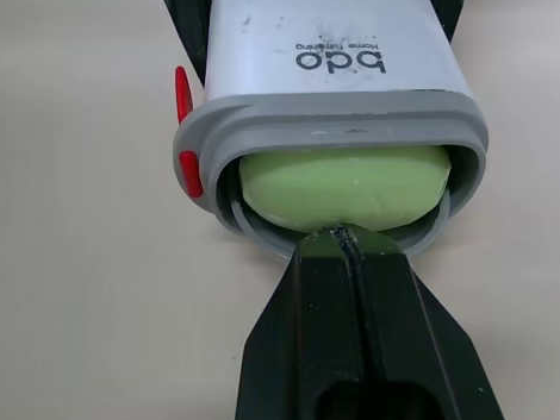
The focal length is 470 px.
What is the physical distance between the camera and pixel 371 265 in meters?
0.072

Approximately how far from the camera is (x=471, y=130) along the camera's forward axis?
0.326 feet

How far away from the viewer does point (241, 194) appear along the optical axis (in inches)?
4.38

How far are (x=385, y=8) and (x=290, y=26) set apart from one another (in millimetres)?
28

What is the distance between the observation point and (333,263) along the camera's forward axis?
0.239 ft

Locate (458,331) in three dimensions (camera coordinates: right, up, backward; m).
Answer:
(0.025, -0.017, -0.065)

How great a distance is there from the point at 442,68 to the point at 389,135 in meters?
0.027

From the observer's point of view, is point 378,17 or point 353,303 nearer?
point 353,303

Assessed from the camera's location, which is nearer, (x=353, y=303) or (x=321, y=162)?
(x=353, y=303)

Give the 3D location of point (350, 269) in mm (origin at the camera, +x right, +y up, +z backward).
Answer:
(11, -9, -72)

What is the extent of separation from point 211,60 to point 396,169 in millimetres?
57

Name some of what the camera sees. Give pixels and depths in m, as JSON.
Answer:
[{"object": "soap case", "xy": [334, 39], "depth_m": 0.113}]

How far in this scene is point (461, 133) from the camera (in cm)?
9.8

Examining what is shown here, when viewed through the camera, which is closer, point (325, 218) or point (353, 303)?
point (353, 303)

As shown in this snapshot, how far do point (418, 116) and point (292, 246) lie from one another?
0.041 meters

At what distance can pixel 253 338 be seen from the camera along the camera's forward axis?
6.7 cm

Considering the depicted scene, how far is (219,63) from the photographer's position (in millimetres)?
116

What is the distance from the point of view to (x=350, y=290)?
67mm
